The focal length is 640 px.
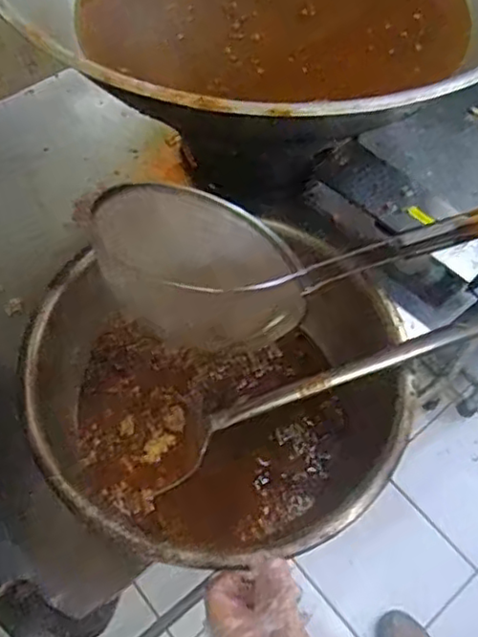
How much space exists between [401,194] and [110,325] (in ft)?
1.338

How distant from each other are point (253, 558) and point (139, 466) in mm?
195

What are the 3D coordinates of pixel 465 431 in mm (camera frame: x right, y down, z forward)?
(554, 277, 1602)

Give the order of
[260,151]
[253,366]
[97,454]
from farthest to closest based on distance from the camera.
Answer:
[260,151]
[253,366]
[97,454]

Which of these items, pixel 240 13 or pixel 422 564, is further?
pixel 422 564

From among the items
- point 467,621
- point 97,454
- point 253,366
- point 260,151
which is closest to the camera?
point 97,454

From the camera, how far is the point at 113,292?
2.464 feet

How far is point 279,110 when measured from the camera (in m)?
0.507

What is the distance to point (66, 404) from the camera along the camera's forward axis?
702mm

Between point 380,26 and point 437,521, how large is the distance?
116.1cm

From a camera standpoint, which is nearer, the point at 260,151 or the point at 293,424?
the point at 293,424

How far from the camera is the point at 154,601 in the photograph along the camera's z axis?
1.429 metres

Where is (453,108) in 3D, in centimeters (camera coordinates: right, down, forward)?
(33.7, -33.0, 100.8)

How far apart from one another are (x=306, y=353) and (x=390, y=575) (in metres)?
0.893

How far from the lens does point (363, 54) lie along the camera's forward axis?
2.400 feet

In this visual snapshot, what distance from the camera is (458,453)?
157.5 cm

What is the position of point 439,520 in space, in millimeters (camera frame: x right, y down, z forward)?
(465, 469, 1525)

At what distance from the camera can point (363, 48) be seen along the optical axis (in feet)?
2.412

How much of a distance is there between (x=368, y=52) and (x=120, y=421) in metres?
0.501

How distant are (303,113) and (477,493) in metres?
1.298

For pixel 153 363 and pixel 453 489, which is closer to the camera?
pixel 153 363

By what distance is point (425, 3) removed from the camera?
0.753 metres

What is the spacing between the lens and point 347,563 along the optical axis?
1.437 metres
